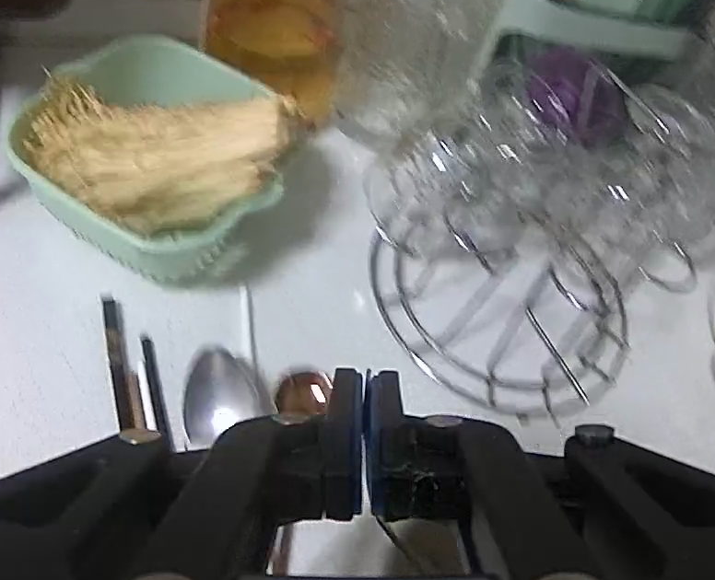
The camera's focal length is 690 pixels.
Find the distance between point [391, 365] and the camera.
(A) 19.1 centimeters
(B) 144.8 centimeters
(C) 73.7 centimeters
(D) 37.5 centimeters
D
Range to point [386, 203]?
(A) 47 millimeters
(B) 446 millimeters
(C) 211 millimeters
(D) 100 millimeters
B
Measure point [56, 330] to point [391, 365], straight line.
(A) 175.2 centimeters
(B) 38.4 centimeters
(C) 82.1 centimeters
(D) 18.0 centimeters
D
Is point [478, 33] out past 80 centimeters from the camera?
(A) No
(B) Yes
A
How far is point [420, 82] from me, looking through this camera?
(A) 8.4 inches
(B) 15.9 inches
B
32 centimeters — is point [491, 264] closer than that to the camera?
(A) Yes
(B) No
B
